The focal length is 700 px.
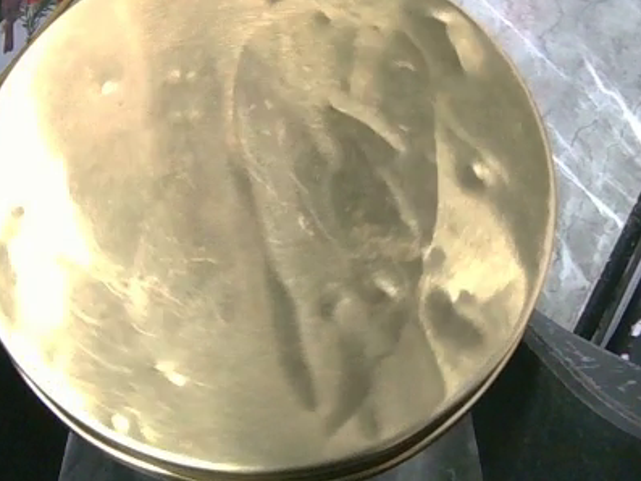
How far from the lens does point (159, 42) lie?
0.10m

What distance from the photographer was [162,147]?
97 mm

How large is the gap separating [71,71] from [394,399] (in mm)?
65

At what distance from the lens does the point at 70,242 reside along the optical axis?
0.09 meters

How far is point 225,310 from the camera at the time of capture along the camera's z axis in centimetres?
8.9

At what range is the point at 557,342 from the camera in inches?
3.85

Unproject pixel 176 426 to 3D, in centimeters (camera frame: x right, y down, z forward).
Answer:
(-1.7, 2.2, 8.4)

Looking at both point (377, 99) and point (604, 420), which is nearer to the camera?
point (604, 420)

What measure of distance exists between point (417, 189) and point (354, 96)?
0.02m

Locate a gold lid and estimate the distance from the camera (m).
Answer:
(260, 199), 0.094 m

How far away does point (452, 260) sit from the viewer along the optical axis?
0.09 metres

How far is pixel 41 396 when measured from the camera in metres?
0.08

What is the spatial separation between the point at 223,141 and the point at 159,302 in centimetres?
2.4

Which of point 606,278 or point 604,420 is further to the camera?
point 606,278

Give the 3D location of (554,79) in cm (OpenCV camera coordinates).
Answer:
(6.1, -4.2, 18.2)

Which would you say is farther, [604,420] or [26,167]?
[26,167]

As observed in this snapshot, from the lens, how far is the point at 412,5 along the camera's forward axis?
107 mm

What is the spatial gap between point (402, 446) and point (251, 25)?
64mm
